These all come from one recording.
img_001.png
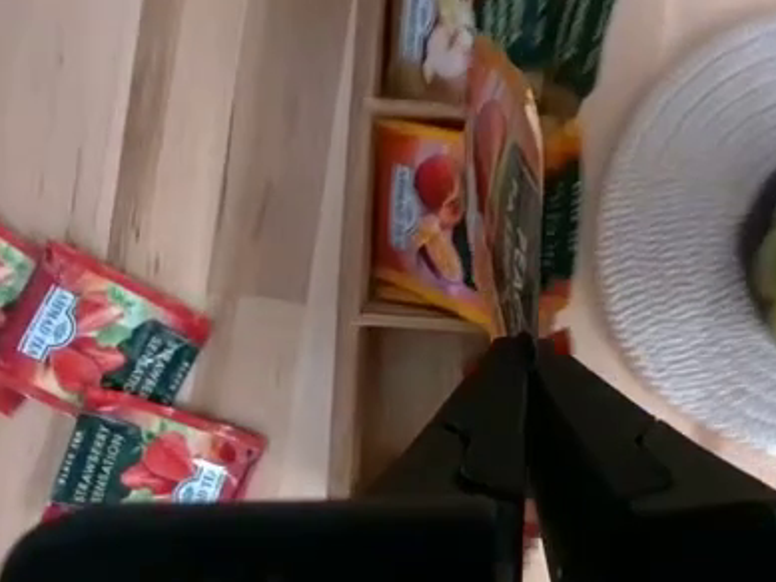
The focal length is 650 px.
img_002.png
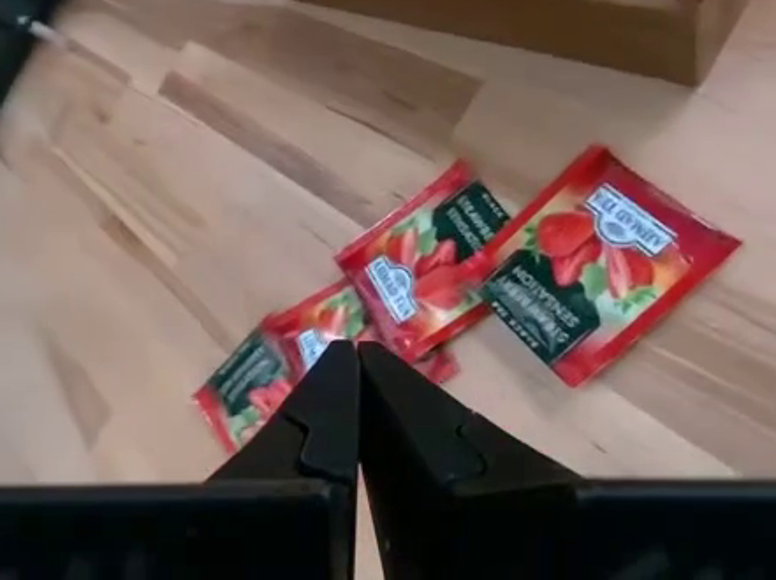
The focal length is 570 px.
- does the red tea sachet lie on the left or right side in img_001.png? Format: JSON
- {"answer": "left"}
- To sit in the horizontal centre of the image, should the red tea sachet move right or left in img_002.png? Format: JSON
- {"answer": "left"}
